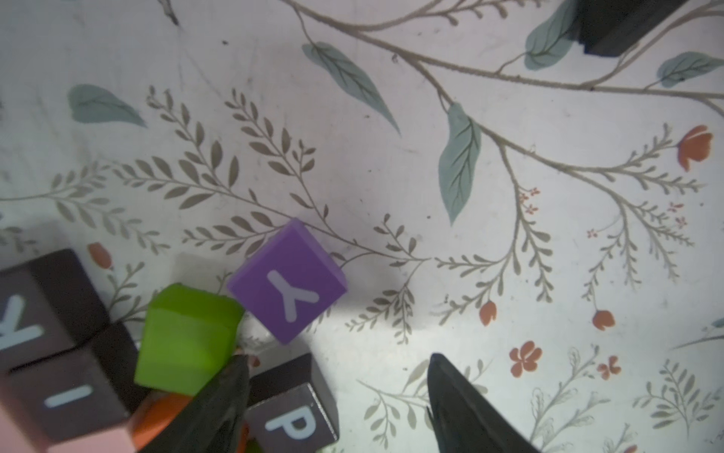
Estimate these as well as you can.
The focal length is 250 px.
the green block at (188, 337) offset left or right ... Left: 5.4 centimeters
